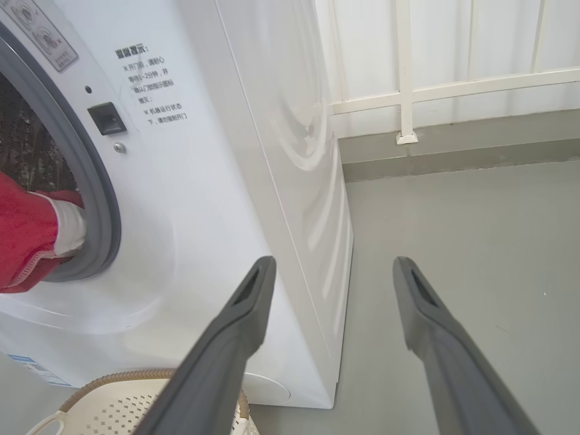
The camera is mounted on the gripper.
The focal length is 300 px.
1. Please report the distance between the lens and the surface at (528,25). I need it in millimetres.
Roughly 850 millimetres from the viewpoint.
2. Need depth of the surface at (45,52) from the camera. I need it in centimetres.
Somewhere near 23.0 centimetres.
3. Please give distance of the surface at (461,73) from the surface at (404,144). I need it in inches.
Close to 11.5 inches.
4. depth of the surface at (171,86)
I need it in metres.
Close to 0.201 metres.
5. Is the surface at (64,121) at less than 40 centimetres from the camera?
Yes.
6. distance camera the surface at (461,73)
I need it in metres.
Maybe 0.986 metres.
